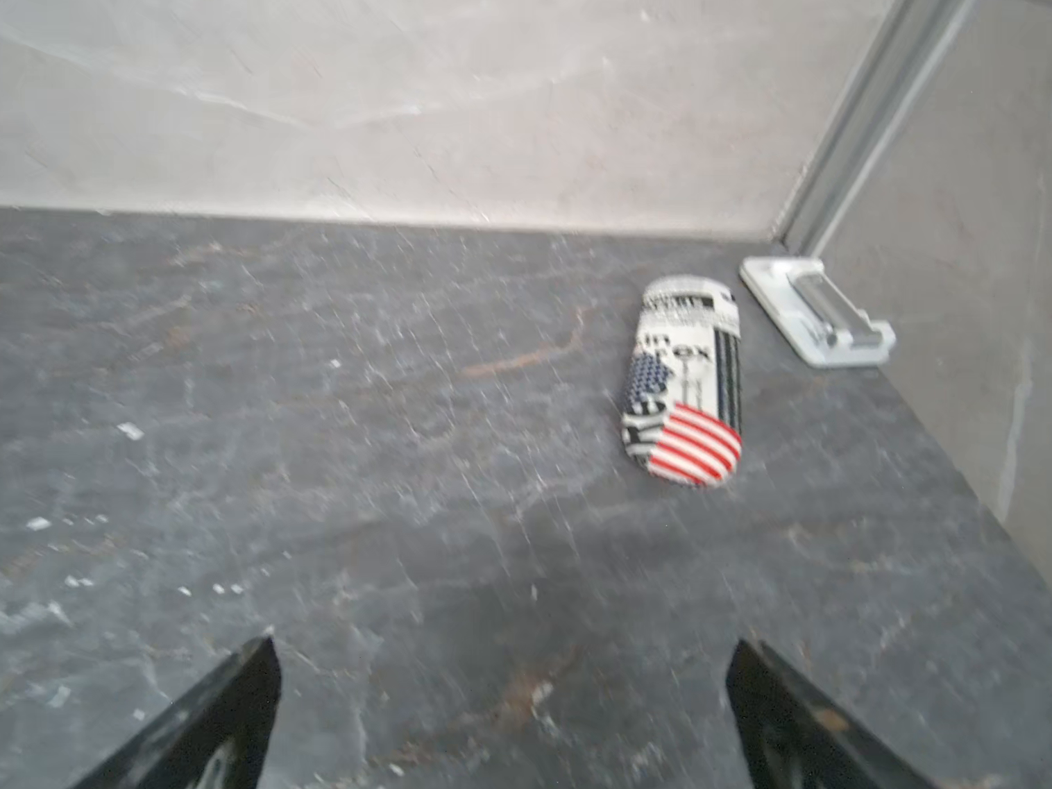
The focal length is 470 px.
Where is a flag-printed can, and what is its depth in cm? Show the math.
Pixel: (681, 398)
Edge pixels: (629, 380), (738, 380)
Size in pixels = 738 − 629 = 109 px
Physical size ≈ 5.7 cm
Distance from the camera = focal length × physical size ÷ size in pixels = 470 × 5.7 ÷ 109 = 24.6 cm
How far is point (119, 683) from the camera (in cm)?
17.3
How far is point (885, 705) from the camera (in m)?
0.192
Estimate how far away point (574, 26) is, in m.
0.329
